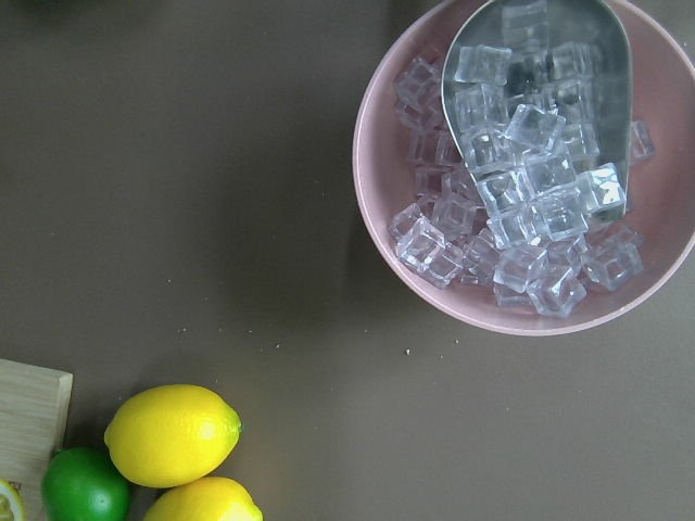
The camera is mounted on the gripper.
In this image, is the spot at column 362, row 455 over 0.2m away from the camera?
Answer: yes
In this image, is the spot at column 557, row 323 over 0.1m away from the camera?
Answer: yes
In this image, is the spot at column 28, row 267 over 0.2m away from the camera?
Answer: yes
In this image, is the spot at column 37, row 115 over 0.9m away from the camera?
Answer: no
